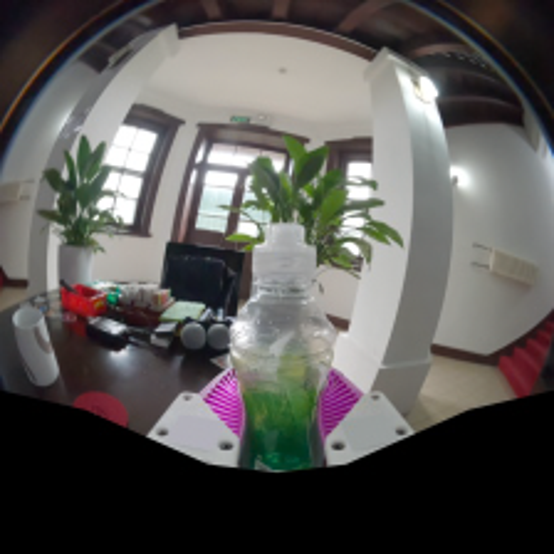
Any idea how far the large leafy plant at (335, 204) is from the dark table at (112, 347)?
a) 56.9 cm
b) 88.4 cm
a
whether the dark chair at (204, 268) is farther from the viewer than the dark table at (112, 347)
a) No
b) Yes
b
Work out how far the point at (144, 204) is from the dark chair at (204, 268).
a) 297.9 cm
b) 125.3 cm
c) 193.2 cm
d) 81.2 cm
a
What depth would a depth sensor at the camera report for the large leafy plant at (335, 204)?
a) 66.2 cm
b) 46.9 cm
b
